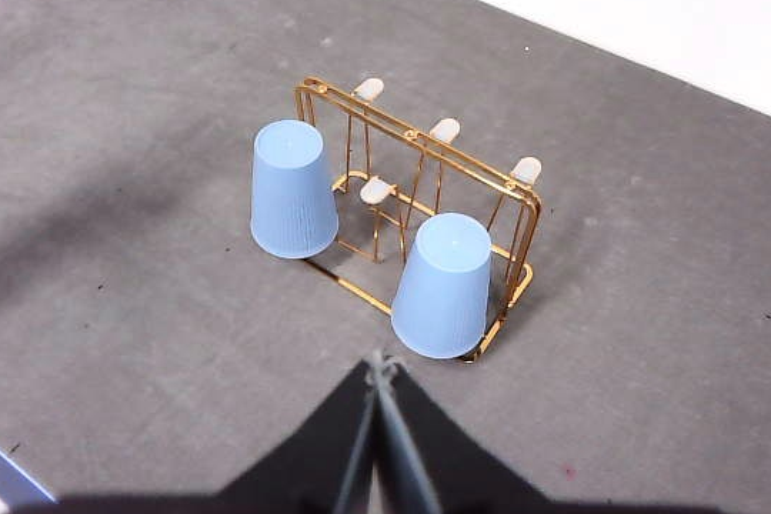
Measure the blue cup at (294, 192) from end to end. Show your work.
True span ≈ 12.3 cm
Edge pixels: (294, 120), (294, 257)
Span in the image = 257 - 120 = 137 px
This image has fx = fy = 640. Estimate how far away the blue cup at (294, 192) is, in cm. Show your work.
Distance = focal length · true span / span in the image = 640 · 12.3 / 137 = 57.5 cm
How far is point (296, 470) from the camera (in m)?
0.09
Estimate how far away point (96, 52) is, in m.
0.80
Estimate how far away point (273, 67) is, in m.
0.80
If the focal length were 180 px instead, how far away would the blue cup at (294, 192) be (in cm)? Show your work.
Distance = focal length · true span / span in the image = 180 · 12.3 / 137 = 16.2 cm
